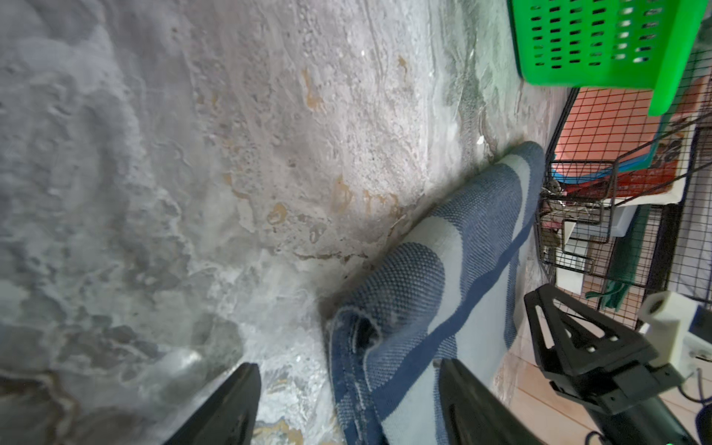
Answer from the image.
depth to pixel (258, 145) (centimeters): 9.2
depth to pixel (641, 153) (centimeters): 28.9
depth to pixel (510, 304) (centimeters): 28.8
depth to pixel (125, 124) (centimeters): 6.8
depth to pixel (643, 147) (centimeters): 28.3
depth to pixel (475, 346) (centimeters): 23.1
